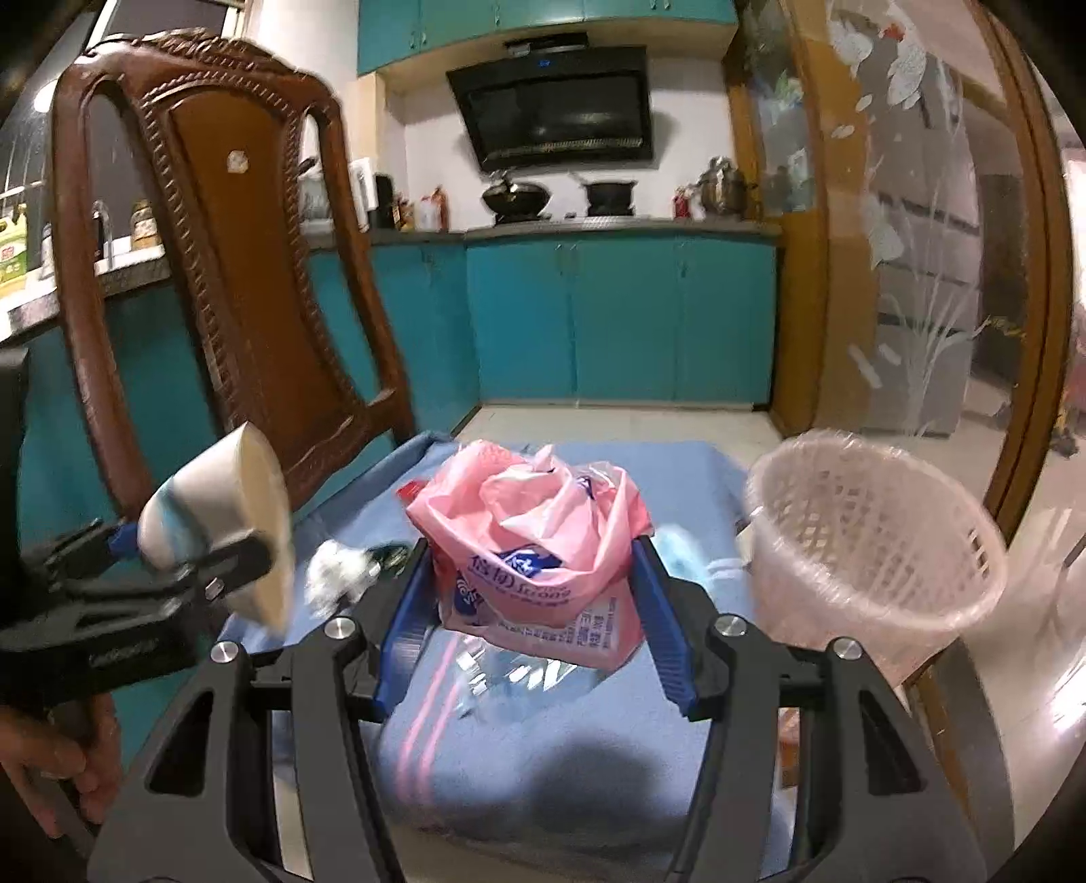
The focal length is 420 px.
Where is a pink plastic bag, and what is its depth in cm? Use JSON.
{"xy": [529, 541], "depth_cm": 9.8}
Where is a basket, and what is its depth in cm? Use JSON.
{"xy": [873, 547], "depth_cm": 36.4}
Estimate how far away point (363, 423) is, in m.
0.45
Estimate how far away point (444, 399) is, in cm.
150.2
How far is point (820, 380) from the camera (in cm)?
108.6
